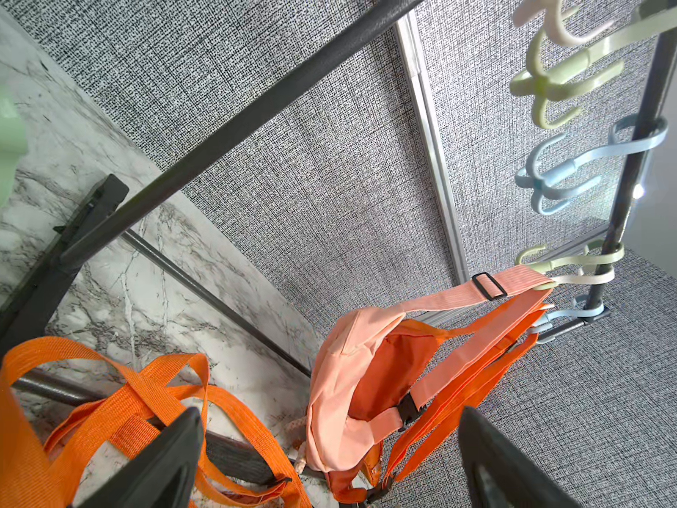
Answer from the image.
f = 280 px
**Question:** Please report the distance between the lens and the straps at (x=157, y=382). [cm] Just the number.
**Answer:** 24.6

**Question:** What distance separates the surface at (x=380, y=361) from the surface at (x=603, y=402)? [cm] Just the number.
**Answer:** 59.9

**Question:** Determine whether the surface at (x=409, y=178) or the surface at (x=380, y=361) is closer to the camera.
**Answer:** surface at (x=380, y=361)

